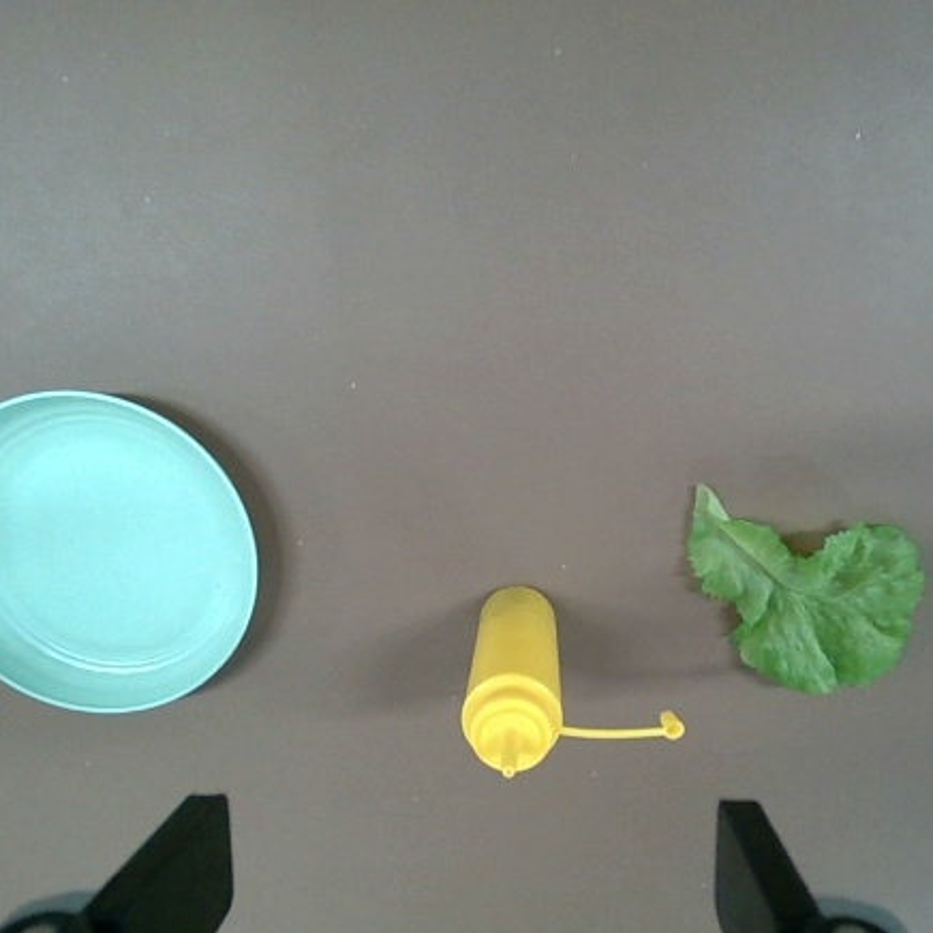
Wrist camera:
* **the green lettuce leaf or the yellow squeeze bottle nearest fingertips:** the yellow squeeze bottle
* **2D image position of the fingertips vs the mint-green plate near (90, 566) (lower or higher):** lower
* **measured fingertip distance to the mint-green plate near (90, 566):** 43.1 centimeters
